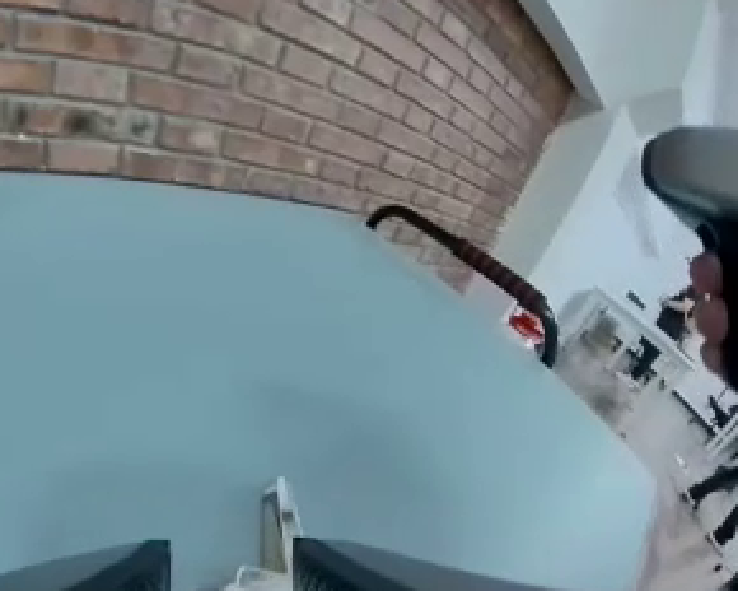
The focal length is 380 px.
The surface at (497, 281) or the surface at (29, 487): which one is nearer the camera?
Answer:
the surface at (29, 487)
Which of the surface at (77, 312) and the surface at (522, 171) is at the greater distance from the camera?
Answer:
the surface at (522, 171)
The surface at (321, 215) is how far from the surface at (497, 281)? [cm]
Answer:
36.5cm
